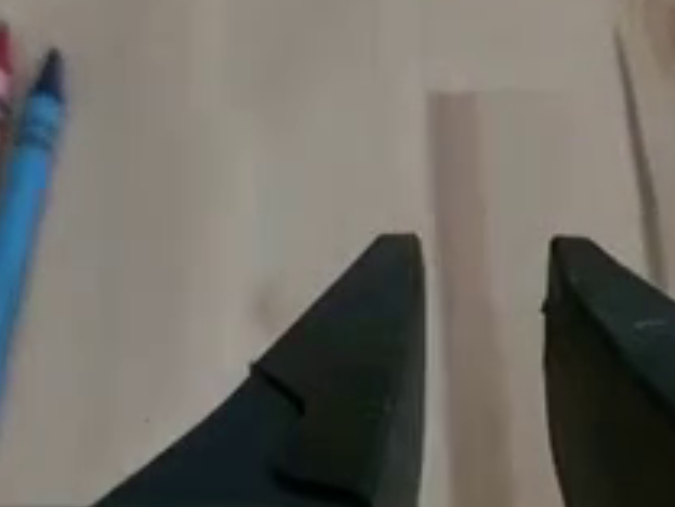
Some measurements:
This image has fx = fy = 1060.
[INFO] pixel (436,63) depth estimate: 230 mm
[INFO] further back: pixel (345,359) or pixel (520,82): Pixel (520,82)
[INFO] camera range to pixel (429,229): 221 mm
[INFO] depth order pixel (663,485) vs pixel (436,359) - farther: Pixel (436,359)
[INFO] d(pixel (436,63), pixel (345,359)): 160 mm
